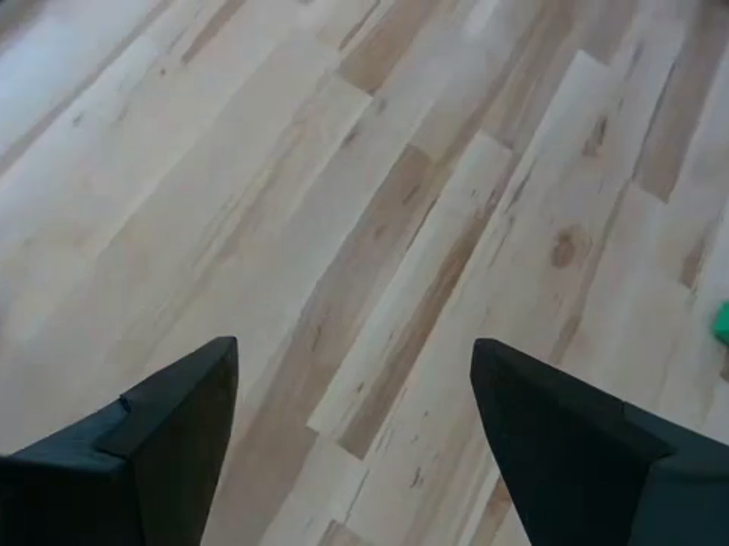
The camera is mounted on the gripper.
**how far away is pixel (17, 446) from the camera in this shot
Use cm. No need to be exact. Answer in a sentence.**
The camera is 27 cm from pixel (17, 446).

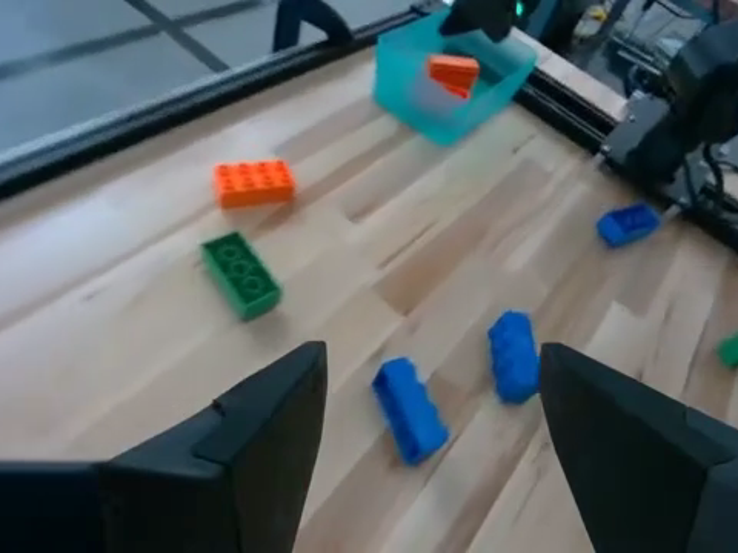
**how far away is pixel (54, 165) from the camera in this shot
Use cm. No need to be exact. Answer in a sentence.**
The camera is 40 cm from pixel (54, 165).

